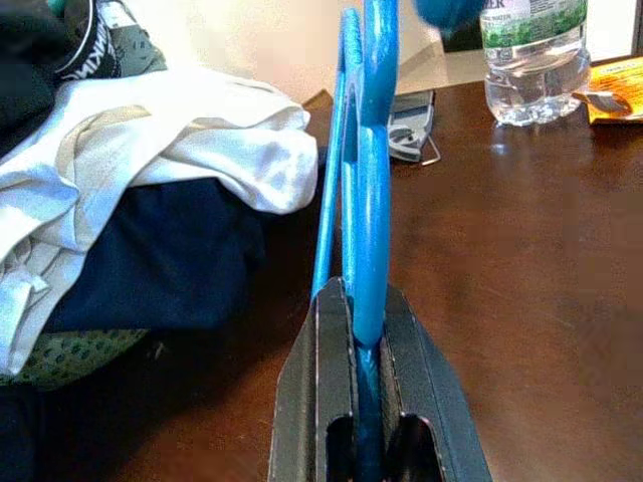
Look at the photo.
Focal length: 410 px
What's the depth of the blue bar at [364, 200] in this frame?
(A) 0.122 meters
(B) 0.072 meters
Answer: (B)
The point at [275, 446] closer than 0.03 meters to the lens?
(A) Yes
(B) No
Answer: (B)
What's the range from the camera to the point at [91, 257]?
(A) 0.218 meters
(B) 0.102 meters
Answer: (A)
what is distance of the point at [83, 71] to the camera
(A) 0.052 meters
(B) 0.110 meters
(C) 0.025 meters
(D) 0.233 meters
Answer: (D)
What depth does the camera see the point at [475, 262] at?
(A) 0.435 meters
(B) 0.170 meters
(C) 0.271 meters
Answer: (C)
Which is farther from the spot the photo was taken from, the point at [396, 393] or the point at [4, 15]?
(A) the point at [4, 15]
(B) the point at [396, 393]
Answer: (A)
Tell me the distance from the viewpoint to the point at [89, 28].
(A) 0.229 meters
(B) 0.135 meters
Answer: (A)
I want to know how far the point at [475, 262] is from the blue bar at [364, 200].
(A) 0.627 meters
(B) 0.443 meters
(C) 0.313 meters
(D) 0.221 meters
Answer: (D)
